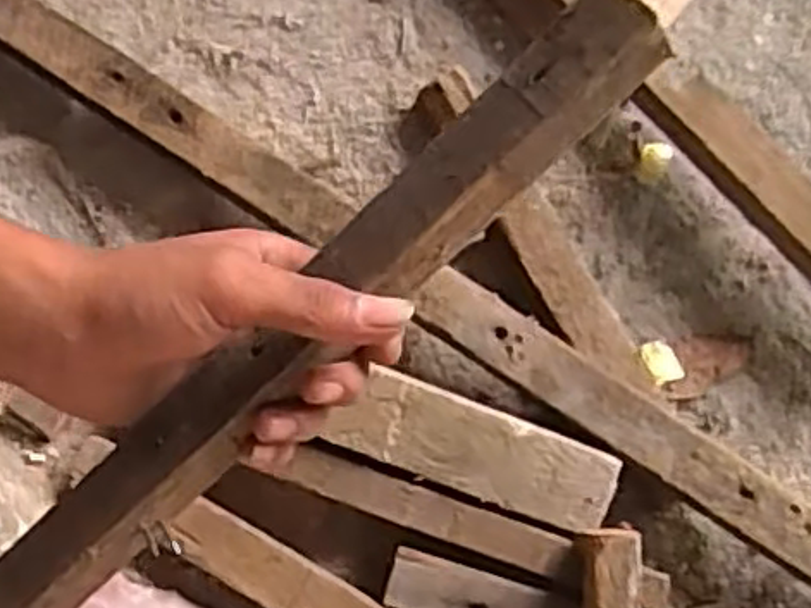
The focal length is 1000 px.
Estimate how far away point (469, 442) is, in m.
0.490
